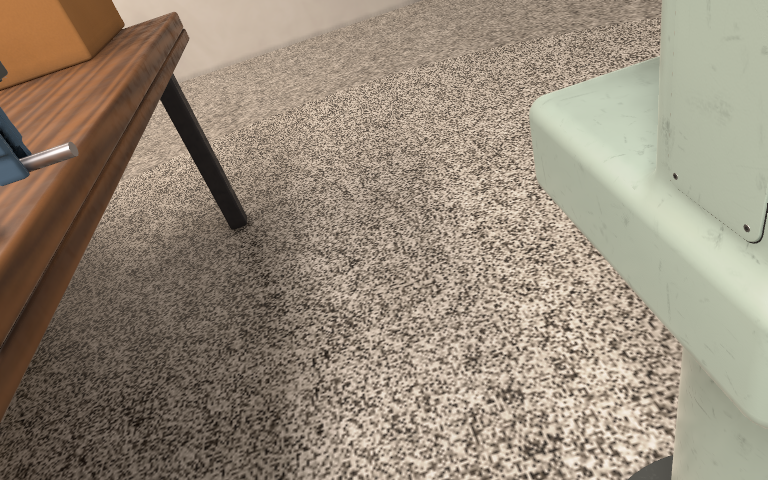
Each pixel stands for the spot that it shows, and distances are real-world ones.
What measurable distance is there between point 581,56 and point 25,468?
2702mm

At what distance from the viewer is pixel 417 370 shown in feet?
4.454

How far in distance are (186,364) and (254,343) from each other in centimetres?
21.7

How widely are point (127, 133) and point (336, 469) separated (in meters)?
0.852

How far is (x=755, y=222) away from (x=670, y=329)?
109 mm

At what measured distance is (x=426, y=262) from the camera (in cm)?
168.4

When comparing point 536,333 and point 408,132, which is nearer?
point 536,333

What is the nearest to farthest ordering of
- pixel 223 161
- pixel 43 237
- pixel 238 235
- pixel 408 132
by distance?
pixel 43 237
pixel 238 235
pixel 408 132
pixel 223 161

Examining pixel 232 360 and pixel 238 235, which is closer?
pixel 232 360

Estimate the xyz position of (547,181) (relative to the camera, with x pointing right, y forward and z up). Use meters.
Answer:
(0.136, 0.445, 0.049)

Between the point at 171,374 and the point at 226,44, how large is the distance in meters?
3.266

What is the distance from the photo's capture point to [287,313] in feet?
5.481

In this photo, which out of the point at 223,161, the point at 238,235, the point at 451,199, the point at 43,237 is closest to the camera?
the point at 43,237

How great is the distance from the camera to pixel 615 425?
3.631ft

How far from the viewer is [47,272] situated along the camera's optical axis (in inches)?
27.82

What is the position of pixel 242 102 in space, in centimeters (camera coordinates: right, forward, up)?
(-91.0, 344.0, 88.4)

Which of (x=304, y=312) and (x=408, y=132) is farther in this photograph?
(x=408, y=132)

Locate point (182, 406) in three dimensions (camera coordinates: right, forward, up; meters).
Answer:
(-0.557, 1.479, -0.460)

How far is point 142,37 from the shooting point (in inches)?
62.36

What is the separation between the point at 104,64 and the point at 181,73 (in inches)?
120.58

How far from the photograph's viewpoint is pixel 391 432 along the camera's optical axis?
1.237 meters

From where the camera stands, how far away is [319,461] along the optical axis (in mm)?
1228

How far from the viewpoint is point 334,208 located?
209.4cm
